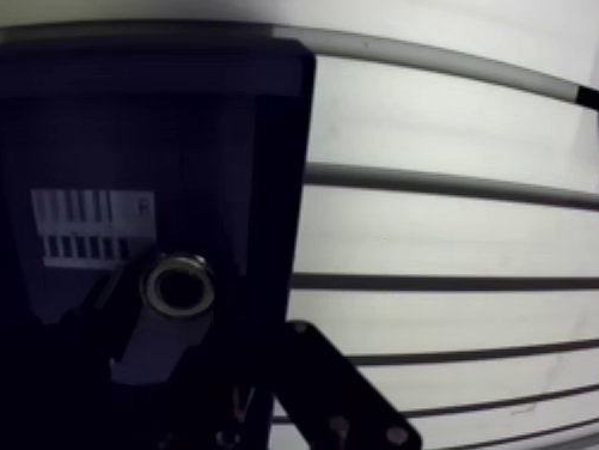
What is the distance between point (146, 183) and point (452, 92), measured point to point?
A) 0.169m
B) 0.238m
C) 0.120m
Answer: C)
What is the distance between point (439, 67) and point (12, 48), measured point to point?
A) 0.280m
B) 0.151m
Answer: B)
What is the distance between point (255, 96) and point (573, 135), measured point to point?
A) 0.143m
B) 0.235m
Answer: A)
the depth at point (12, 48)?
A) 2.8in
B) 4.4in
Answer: B)
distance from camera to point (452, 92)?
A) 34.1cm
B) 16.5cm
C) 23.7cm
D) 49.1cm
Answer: B)
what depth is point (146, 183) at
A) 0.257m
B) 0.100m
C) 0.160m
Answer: C)
